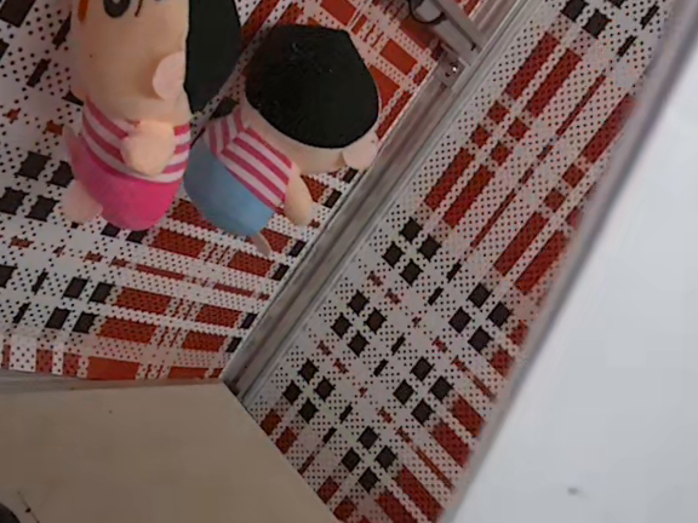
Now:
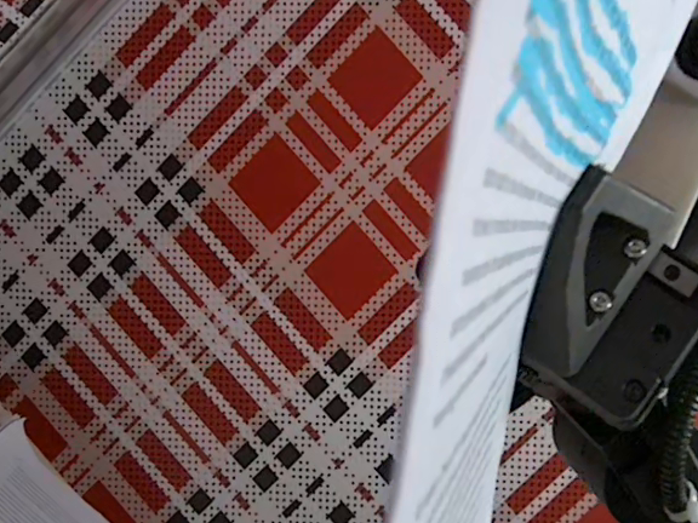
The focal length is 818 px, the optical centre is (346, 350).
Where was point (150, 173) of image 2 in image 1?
[461, 303]
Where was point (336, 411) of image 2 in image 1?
hidden
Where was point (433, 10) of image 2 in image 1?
out of view
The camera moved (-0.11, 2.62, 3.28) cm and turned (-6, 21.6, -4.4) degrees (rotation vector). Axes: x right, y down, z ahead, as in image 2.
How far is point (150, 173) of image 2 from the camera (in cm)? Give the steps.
Same point in image 1: (461, 303)
Lens distortion: small, but non-square pixels can throw off triangulation
Depth by eye ~ 85.7 cm
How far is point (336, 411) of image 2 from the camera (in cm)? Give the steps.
Same point in image 1: hidden, so can't triangulate
Depth by eye ~ 84.8 cm
